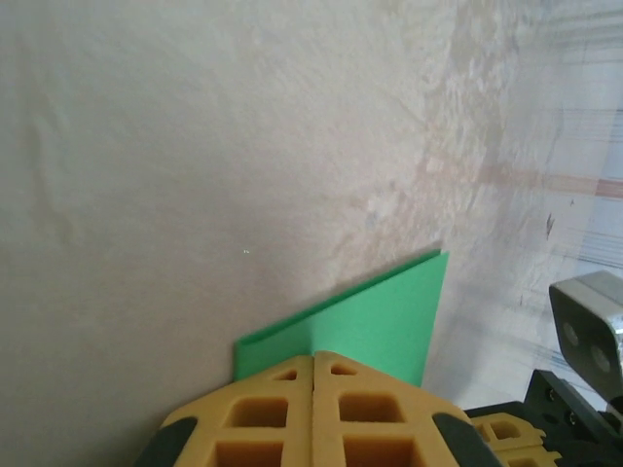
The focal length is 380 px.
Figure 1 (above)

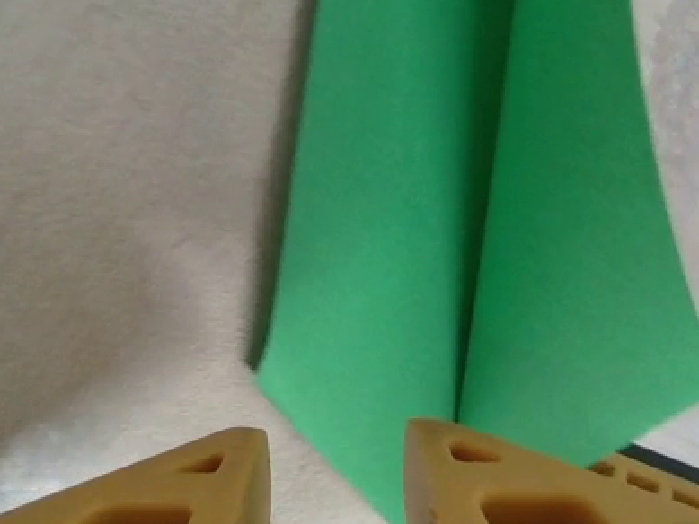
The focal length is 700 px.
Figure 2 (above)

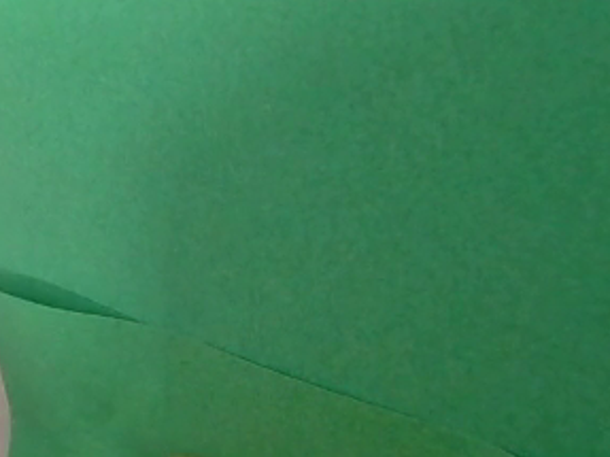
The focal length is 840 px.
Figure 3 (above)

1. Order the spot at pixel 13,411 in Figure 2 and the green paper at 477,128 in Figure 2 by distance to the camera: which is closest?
spot at pixel 13,411 in Figure 2
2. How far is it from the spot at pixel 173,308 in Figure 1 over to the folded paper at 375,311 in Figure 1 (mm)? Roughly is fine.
68
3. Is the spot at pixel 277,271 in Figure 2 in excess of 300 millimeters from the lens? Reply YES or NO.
NO
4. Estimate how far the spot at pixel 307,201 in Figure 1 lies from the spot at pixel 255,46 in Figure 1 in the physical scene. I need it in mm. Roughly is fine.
33
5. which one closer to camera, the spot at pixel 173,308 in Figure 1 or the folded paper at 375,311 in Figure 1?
spot at pixel 173,308 in Figure 1
